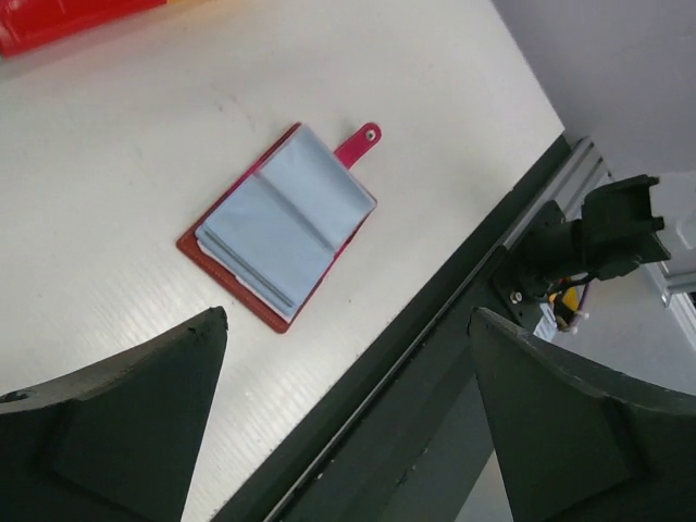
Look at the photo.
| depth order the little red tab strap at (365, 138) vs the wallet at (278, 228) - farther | the little red tab strap |
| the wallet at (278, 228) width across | 10.0 cm |
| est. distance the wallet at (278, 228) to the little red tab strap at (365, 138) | 13.3 cm |
